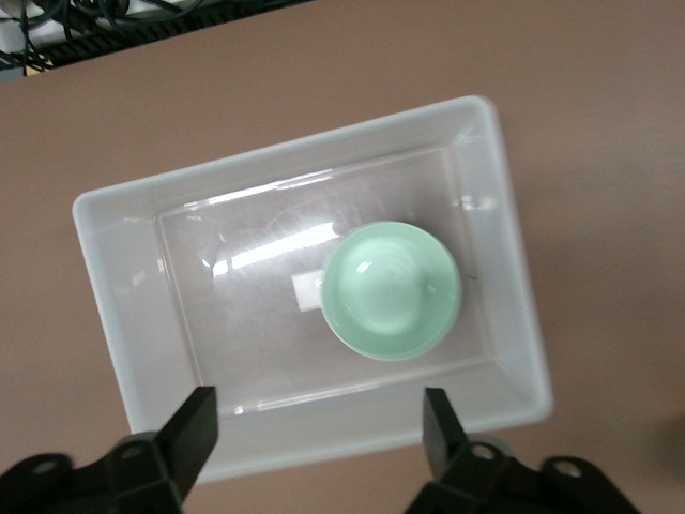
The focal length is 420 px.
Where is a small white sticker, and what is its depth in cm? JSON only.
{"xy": [307, 290], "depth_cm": 40.8}
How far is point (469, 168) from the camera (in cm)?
36.1
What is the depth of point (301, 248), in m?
0.41
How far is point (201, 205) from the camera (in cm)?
40.6
